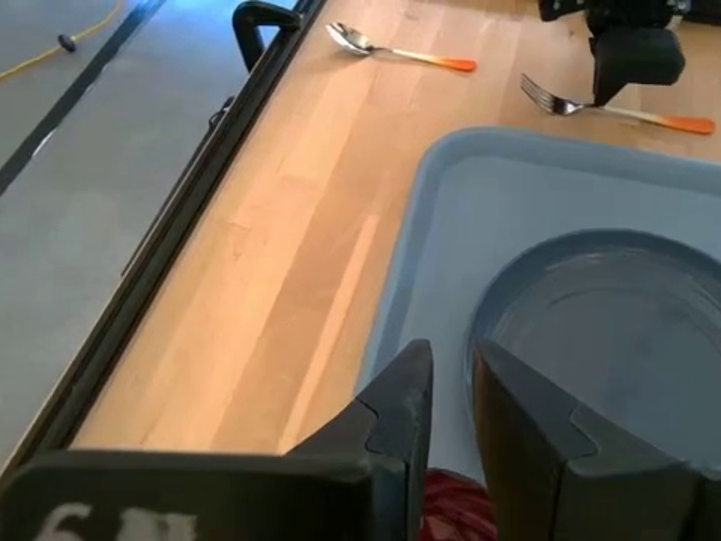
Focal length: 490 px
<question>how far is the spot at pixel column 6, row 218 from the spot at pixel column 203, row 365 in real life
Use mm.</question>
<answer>~1547 millimetres</answer>
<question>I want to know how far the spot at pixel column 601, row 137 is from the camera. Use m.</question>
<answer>~0.482 metres</answer>
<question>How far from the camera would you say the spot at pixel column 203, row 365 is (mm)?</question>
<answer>~398 millimetres</answer>
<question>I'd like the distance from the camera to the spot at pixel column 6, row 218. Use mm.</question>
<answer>~1589 millimetres</answer>
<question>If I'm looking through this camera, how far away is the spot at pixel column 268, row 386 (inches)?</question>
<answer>~15.1 inches</answer>
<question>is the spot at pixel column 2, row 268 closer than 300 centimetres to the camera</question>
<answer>yes</answer>
